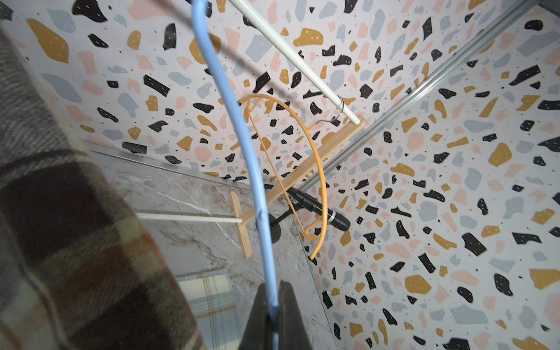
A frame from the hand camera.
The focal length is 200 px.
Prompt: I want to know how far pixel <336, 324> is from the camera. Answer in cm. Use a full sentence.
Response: From where the picture was taken, pixel <336, 324> is about 72.2 cm away.

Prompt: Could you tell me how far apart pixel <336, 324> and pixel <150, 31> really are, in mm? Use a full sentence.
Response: Pixel <336, 324> and pixel <150, 31> sit about 943 mm from each other.

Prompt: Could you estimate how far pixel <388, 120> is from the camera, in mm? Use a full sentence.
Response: Pixel <388, 120> has a depth from the camera of 724 mm.

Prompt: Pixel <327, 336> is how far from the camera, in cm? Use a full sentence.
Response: In this image, the depth of pixel <327, 336> is roughly 63.9 cm.

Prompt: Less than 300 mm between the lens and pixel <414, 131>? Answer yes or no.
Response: no

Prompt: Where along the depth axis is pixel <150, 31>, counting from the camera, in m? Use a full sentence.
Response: Pixel <150, 31> sits 0.355 m from the camera.

